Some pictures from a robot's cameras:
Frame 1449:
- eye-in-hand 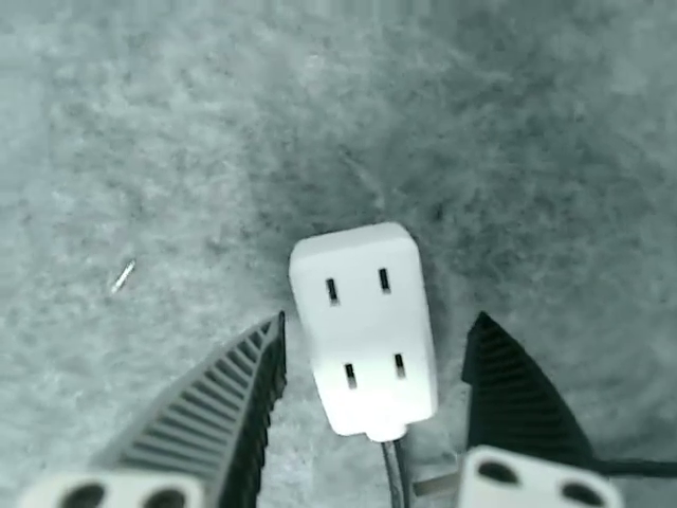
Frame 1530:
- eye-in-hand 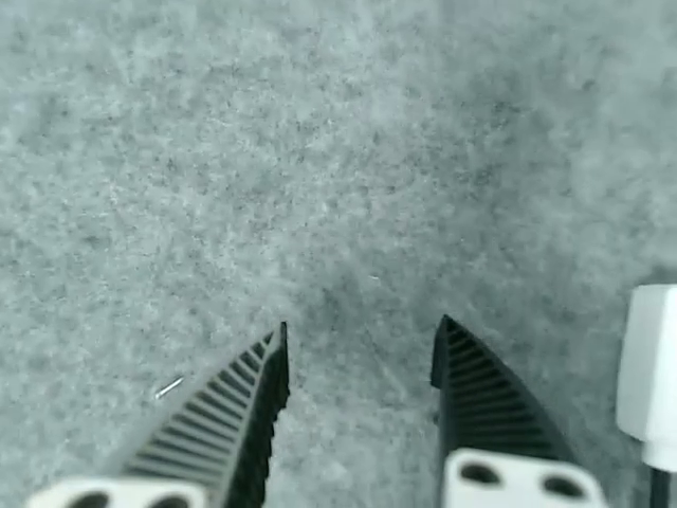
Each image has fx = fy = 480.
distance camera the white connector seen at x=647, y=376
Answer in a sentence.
I'd say 0.149 metres.
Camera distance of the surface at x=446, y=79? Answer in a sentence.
It's 0.168 metres away.
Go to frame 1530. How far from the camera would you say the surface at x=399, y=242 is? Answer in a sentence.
It's roughly 0.162 metres from the lens.
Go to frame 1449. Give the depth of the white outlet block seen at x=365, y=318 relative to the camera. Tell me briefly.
Somewhere near 0.113 metres.
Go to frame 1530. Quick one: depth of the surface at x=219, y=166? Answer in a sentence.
It's about 0.159 metres away.
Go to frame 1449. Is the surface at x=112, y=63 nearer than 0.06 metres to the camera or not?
No.
